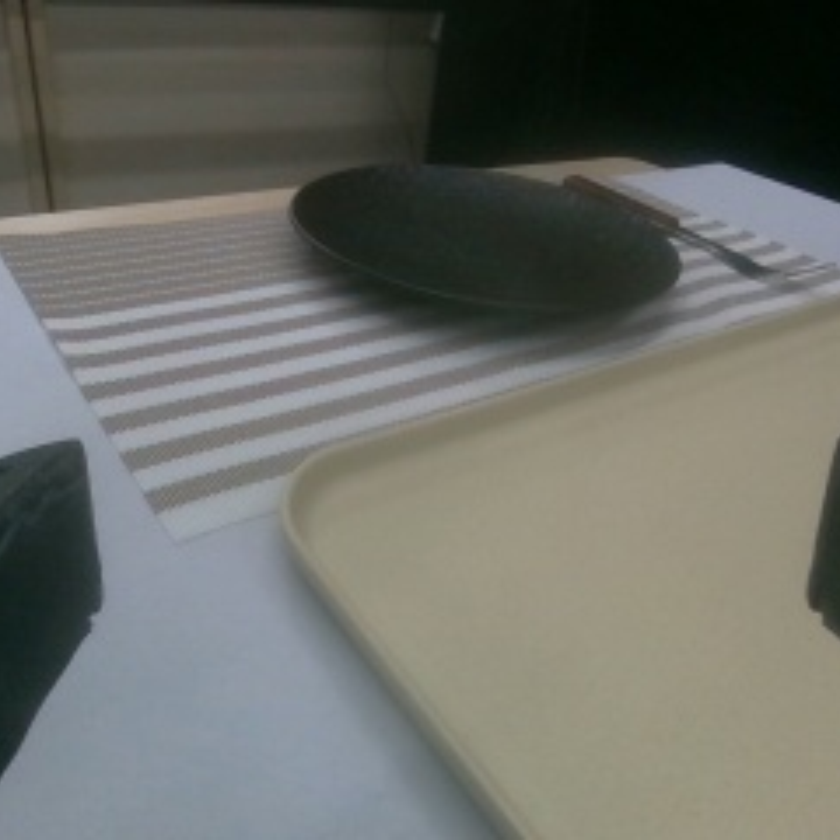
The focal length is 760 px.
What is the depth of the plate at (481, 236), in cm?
39.4
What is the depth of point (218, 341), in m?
0.319
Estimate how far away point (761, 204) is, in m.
0.579
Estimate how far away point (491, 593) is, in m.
0.212
